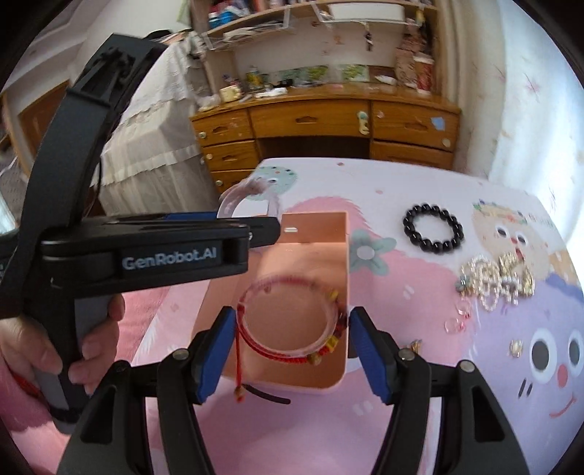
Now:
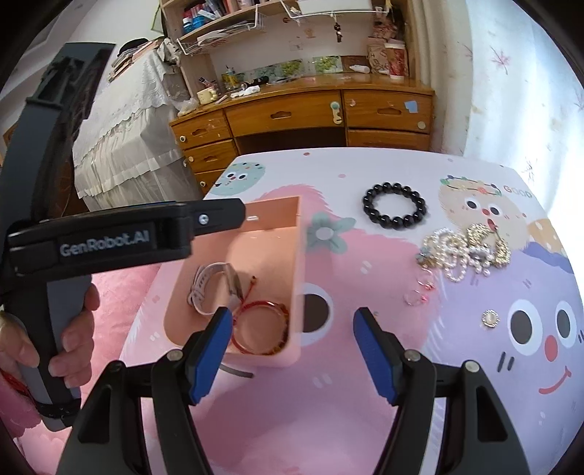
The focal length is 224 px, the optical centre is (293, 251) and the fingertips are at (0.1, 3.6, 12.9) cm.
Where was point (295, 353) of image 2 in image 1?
[337, 380]
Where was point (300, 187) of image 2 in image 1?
[337, 199]
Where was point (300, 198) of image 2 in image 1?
[346, 214]
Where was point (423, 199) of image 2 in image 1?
[460, 224]
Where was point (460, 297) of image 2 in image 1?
[492, 326]
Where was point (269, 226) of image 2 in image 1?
[307, 239]
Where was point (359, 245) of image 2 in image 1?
[400, 268]
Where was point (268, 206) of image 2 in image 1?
[309, 219]
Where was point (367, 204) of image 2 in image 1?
[408, 225]
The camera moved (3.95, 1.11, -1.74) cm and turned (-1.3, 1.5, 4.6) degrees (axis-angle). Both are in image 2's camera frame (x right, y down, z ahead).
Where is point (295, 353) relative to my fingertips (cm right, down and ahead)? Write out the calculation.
Match in image 1: (337, 380)
Lens distortion: too large to triangulate
Depth by eye ≈ 17.3 cm
Right of the camera ≈ 0.2 cm
Down from the camera ≈ 8.5 cm
From the fingertips = (right, down, depth) - fingertips = (0.2, 8.5, 17.3) - (0.1, 3.6, 12.9) = (0.1, 4.9, 4.4) cm
Between the fingers? no
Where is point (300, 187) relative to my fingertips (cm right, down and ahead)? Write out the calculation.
Match in image 1: (337, 199)
Lens distortion: small
Corrected for the turn = (337, 199) rotated by (1.3, -1.5, -4.6) degrees = (327, 191)
Shift in x = 327 - 300 = 27 px
Pixels from centre = 327 - 293 = 34 px
Depth = (focal length · move right - pixels from centre · move ahead) / shift = (224 · 3.95 - 34 · (-1.74)) / 27 = (884.8 - (-59.16)) / 27 = 943.96 / 27 = 35.0 cm
Right of the camera ≈ 1.2 cm
Down from the camera ≈ -10.4 cm
From the fingertips = (right, down, depth) - fingertips = (1.2, -10.4, 35.0) - (0.1, 3.6, 12.9) = (1.1, -14.0, 22.1) cm
Between the fingers? no
